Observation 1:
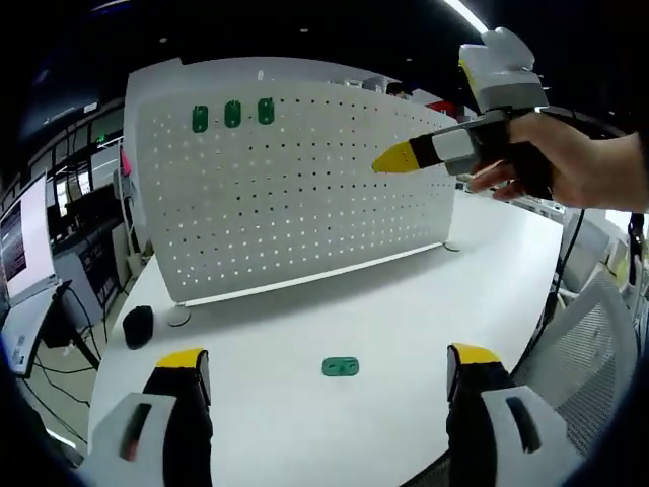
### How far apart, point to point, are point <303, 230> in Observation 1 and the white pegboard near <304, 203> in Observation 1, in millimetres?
50 millimeters

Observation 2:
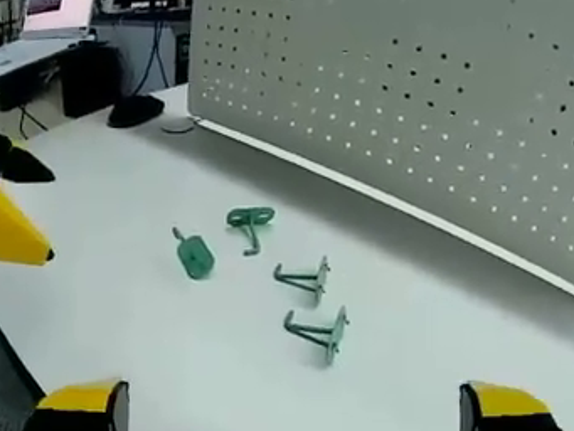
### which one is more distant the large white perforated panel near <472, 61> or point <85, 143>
point <85, 143>

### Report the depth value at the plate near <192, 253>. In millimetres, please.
286 millimeters

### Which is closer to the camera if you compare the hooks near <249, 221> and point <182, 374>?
point <182, 374>

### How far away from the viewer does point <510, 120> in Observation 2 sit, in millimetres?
284 millimeters

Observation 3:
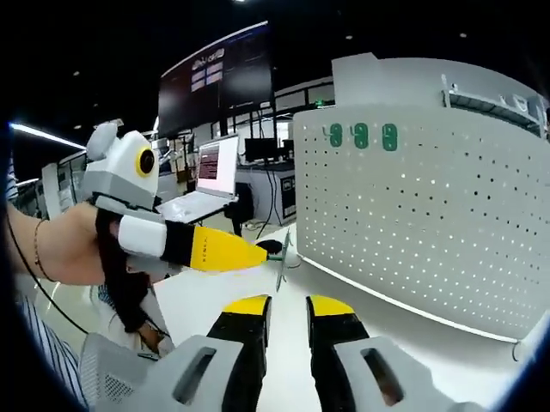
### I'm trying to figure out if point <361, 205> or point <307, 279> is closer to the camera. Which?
point <361, 205>

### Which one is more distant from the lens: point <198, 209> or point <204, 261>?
point <198, 209>

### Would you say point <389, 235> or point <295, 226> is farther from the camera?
point <295, 226>

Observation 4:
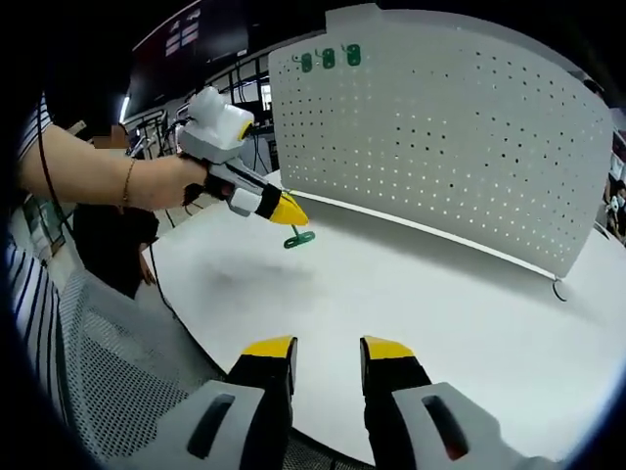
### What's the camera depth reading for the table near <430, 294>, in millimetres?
247 millimeters

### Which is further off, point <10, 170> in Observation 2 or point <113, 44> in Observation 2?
point <113, 44> in Observation 2

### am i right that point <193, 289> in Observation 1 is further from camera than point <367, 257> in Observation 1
no

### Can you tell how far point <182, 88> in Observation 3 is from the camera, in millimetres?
533 millimeters

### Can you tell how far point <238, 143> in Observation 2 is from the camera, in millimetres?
481 millimeters

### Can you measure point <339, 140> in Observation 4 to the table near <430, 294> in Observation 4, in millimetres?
311 millimeters

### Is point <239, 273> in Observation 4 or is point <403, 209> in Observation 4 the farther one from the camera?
point <403, 209> in Observation 4

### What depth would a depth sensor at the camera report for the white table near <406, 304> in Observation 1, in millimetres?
344 millimeters

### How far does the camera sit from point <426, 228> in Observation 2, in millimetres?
373 millimeters

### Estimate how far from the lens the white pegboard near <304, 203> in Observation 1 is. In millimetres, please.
360 millimeters

